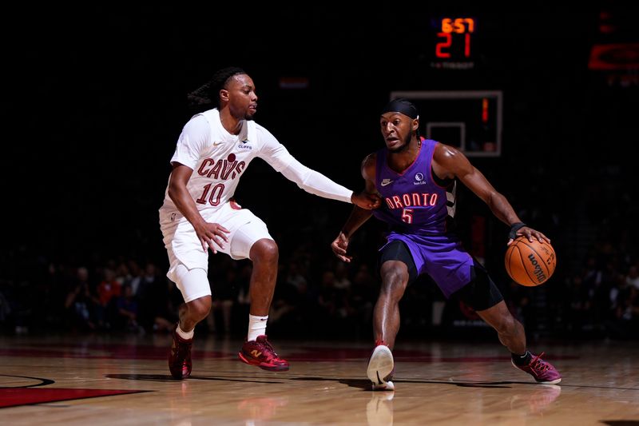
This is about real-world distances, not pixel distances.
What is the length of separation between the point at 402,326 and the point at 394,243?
16497mm

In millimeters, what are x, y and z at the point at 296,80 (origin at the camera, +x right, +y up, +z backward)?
(-435, 2533, -36375)

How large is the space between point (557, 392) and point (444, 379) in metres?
1.78

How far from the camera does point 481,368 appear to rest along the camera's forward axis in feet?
47.1

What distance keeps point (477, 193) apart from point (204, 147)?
1666 mm

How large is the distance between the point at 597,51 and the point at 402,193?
18.7m

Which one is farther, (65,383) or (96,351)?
(96,351)

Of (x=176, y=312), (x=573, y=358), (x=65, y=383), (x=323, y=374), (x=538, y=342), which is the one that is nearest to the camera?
(x=65, y=383)

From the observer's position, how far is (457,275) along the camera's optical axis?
1110 centimetres

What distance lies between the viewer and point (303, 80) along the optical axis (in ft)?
120

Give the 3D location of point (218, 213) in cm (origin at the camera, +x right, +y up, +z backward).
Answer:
(-63, -1, -1194)

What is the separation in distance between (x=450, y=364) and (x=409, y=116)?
4634 millimetres

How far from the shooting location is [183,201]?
1095 cm

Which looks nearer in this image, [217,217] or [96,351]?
[217,217]

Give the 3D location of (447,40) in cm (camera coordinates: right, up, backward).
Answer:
(159, 215, -2369)

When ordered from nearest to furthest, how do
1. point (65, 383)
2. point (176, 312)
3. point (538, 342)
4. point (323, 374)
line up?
point (65, 383)
point (323, 374)
point (538, 342)
point (176, 312)

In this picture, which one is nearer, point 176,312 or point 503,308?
point 503,308

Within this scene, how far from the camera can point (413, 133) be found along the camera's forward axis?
11.2 m

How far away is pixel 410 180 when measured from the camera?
36.3 feet

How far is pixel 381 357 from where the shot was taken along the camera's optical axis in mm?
9867

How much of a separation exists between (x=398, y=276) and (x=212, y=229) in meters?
1.08

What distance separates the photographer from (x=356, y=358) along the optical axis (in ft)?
55.6

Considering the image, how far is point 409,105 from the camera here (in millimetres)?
11203
